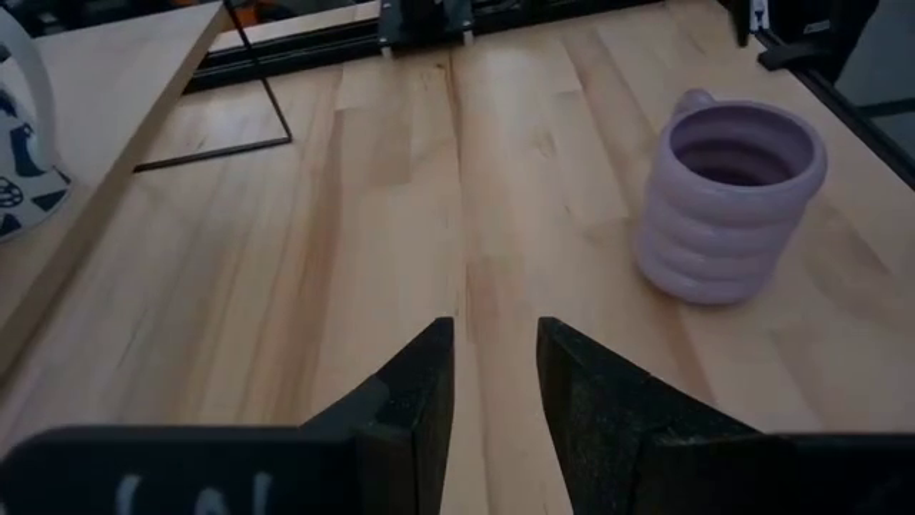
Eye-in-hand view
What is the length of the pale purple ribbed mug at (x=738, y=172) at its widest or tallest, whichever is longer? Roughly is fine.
0.12 metres
